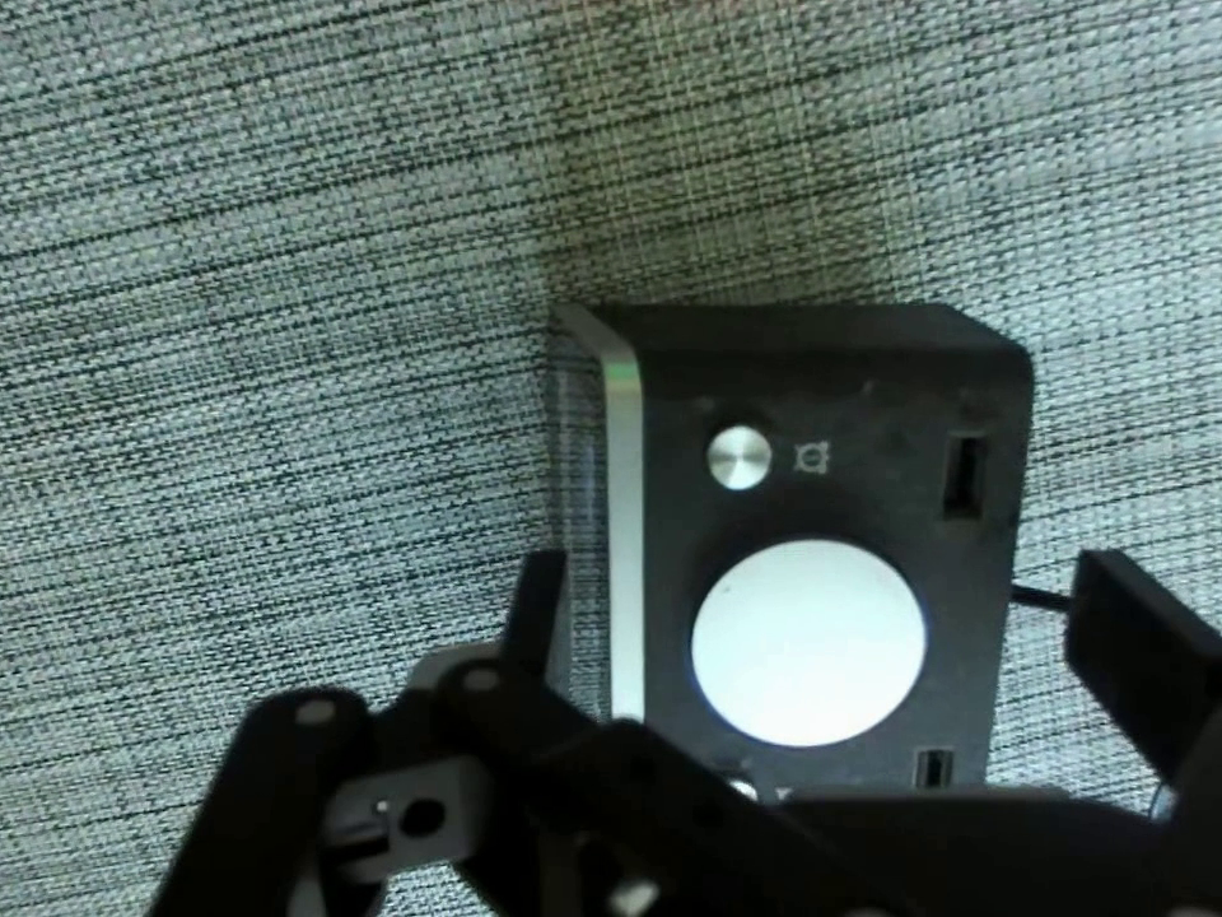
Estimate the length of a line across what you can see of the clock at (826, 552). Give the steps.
Actual size ≈ 6.8 cm
Edge pixels: (609, 551), (1014, 553)
Apparent size = √((1014 − 609)² + (553 − 551)²) = 405 px
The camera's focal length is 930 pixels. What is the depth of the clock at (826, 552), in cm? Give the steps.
Depth = focal length × actual size / apparent size = 930 × 6.8 / 405 = 15.6 cm
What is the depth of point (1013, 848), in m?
0.09
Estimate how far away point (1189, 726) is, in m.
0.13
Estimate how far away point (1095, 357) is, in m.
0.21
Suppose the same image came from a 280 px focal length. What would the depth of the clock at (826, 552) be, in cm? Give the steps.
Depth = focal length × actual size / apparent size = 280 × 6.8 / 405 = 4.7 cm
